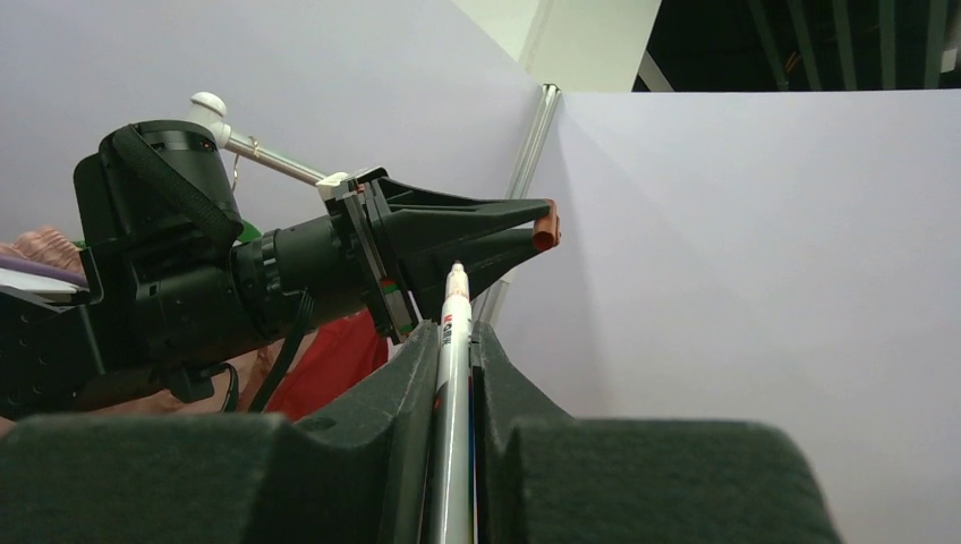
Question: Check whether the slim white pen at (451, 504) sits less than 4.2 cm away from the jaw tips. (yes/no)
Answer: No

